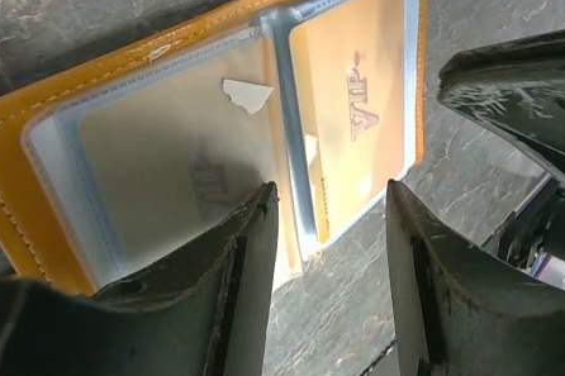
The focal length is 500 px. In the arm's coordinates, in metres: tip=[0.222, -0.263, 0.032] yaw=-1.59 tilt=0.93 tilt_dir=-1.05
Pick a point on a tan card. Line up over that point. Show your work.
Tan card: pixel (350, 48)
Going straight down, the gripper lands at: (293, 179)
Offset right in the picture ~ 0.026 m
Offset up in the picture ~ 0.038 m
Picture right, in the arm's axes = (cos(yaw), sin(yaw)) = (cos(-1.59), sin(-1.59)) = (-0.019, -1.000)
Picture up, in the arm's axes = (-sin(yaw), cos(yaw)) = (1.000, -0.019)
Move = offset right * picture right + offset up * picture up = 0.026 * (-0.019, -1.000) + 0.038 * (1.000, -0.019) = (0.038, -0.027) m
New position = tip + move = (0.222, -0.263) + (0.038, -0.027) = (0.260, -0.290) m
Distance to move = sqrt(0.038**2 + (-0.027)**2) = 0.047 m
Already lined up (within 0.02 m)? 0.047 >= 0.02, so no
